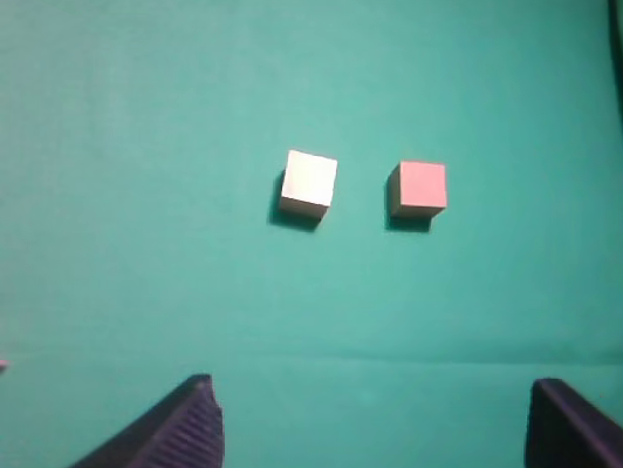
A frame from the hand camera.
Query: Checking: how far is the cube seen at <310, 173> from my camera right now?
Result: 14 inches
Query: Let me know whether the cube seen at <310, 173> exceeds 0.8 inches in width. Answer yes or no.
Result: yes
